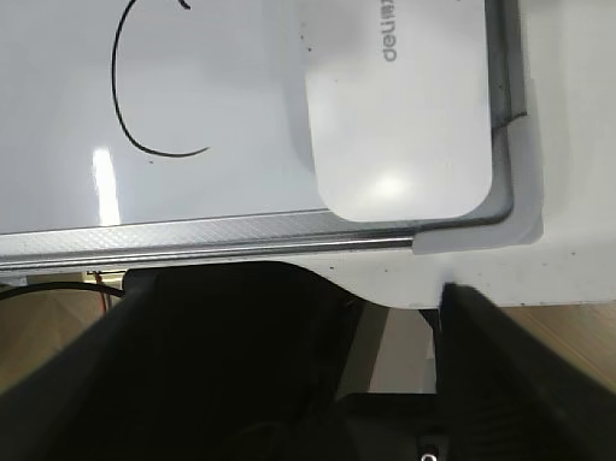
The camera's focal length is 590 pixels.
Give the range difference of the point at x=50, y=309 relative to the point at x=141, y=81. Use cm. 110.7 centimetres.
Is the point at x=31, y=419 at a shallower depth than the point at x=406, y=160? (Y/N) Y.
Less than 40 centimetres from the camera: is that where the point at x=195, y=167 is? (Y/N) Y.
Need depth of the point at x=373, y=261 from the camera. Use cm. 25.7 centimetres.
What's the distance to the point at x=322, y=219 from the camera position (cm)? 24.4 centimetres.
Kindly provide the distance between the point at x=141, y=81 and the point at x=50, y=309. Use cm. 124.6 centimetres.
